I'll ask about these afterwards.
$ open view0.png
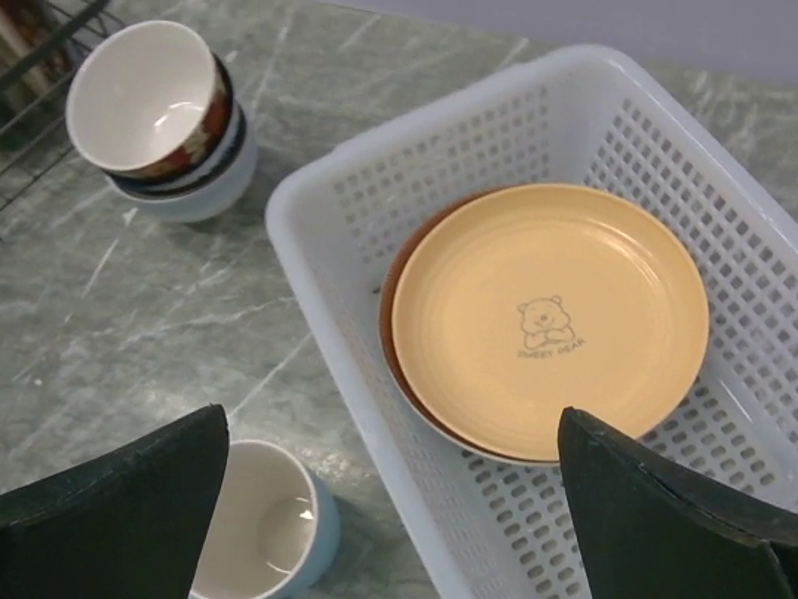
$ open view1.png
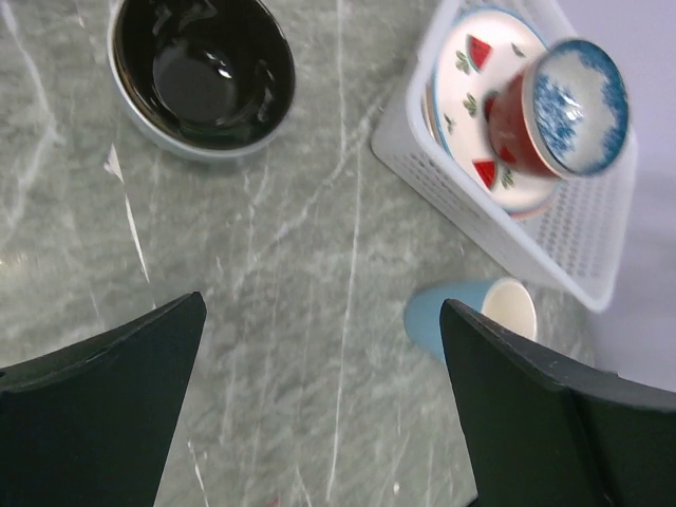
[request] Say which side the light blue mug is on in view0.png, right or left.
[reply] left
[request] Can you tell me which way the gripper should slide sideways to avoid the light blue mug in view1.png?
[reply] left
